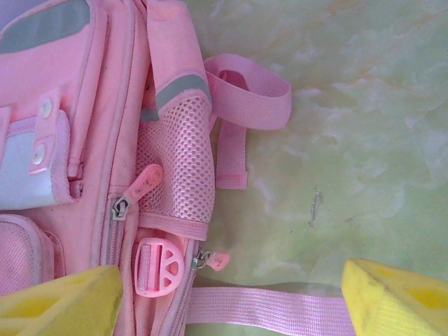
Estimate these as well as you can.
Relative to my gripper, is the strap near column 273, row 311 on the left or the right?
Right
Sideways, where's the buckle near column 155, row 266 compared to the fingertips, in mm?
44mm left
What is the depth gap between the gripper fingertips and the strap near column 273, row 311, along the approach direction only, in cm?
5.9cm
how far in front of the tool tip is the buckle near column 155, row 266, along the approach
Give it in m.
0.053m
